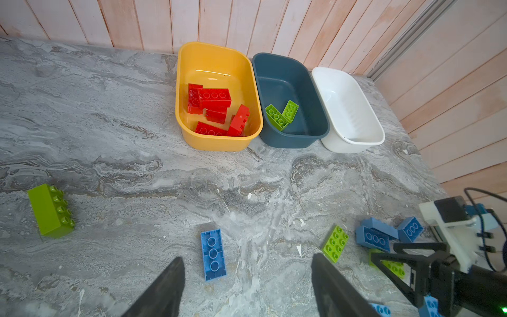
<question>Putting the blue lego seen at (214, 259) into the spot the lime green lego seen at (55, 222) currently occupies means moving it which way in the image, right or left?
[a] left
[b] right</question>
<answer>a</answer>
<question>Nudging the blue lego seen at (214, 259) sideways with fingers on its left side in the camera's view: away from the gripper or toward the gripper?
[a] toward the gripper
[b] away from the gripper</question>
<answer>a</answer>
<question>Reading this image like a line of Arabic text, which would you reach first, the lime green lego seen at (55, 222) or the red lego seen at (238, 122)?
[a] the red lego
[b] the lime green lego</question>
<answer>a</answer>
